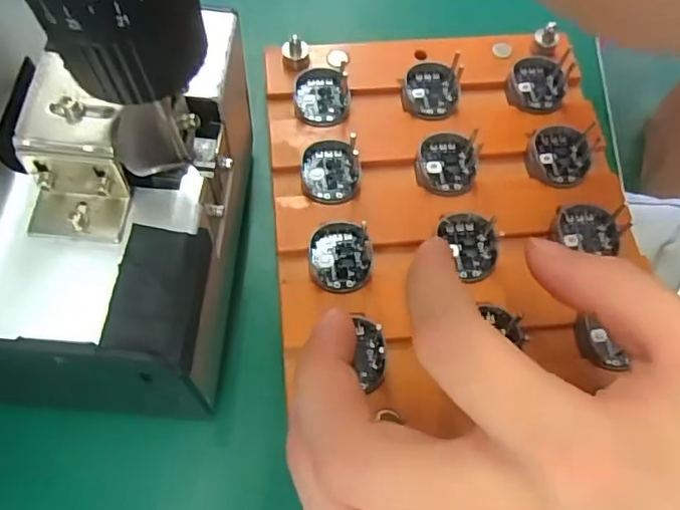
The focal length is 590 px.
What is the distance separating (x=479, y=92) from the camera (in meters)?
0.28

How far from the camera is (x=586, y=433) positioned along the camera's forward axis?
14.1cm

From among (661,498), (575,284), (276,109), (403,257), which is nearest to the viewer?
(661,498)

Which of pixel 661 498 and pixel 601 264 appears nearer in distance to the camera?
pixel 661 498

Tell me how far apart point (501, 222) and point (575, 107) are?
73mm

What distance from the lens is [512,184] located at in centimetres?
25.6

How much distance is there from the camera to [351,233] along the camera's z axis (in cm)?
23.8

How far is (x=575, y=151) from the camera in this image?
0.26 m

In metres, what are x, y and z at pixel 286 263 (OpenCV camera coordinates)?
(-0.021, 0.003, 0.235)

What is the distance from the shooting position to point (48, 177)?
0.16m

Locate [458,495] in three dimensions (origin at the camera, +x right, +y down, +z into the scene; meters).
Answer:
(0.029, 0.059, 0.145)

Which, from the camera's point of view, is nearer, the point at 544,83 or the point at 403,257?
the point at 403,257

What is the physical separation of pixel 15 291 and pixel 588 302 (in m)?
0.16

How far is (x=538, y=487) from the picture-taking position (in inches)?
5.55

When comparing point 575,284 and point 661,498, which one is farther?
point 575,284

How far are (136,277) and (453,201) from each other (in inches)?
5.57

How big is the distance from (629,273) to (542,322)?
0.05m

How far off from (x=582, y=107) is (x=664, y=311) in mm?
136

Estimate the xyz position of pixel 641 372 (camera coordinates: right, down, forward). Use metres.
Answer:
(0.085, 0.033, 0.166)

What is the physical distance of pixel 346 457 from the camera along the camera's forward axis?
0.478 ft

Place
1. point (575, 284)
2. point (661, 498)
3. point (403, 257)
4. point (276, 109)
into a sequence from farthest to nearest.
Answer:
point (276, 109) > point (403, 257) > point (575, 284) > point (661, 498)

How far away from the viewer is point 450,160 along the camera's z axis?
0.836 feet

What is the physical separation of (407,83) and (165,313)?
6.66 inches
